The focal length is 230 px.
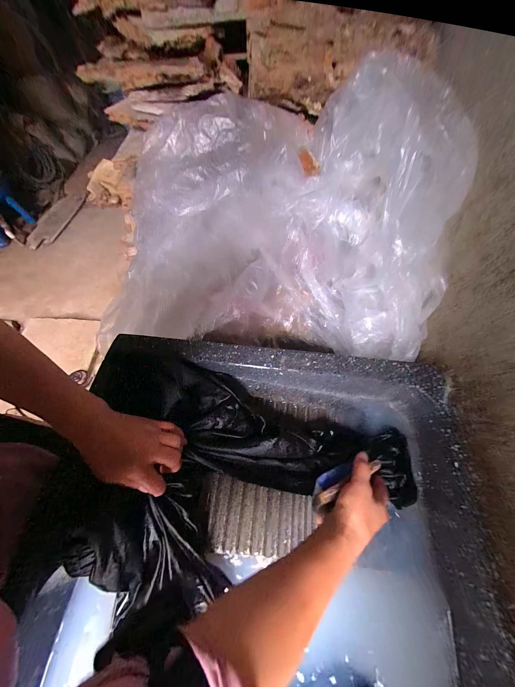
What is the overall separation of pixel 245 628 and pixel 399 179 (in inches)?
20.82

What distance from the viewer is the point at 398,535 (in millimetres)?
355

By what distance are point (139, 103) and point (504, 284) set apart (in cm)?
80.7

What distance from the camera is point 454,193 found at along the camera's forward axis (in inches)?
15.11

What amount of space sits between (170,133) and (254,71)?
0.776 feet

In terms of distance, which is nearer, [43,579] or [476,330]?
[43,579]

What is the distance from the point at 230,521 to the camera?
0.332 meters

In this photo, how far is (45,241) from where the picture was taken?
1777 mm

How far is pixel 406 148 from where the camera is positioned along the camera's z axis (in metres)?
0.326

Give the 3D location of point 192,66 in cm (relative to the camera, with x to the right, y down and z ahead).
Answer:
(-11.9, -50.7, 42.0)

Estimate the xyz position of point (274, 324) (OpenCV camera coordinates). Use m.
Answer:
(0.039, -0.043, 0.526)

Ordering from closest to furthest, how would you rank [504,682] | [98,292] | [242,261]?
[504,682]
[242,261]
[98,292]

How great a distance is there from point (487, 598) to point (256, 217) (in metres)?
0.652

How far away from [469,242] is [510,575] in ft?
1.450

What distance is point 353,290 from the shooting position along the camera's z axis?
1.608 feet

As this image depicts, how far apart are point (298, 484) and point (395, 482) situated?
0.509 feet

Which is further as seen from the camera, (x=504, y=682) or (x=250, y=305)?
(x=250, y=305)

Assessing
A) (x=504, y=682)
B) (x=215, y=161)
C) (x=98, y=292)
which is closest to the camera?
(x=504, y=682)

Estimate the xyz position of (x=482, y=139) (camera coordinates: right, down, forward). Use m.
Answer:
(0.327, -0.297, 0.335)

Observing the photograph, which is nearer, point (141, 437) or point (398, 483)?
point (141, 437)

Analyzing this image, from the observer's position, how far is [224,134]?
16.57 inches

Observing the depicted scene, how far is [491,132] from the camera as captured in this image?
0.325 metres

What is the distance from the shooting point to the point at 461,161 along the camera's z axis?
0.362m
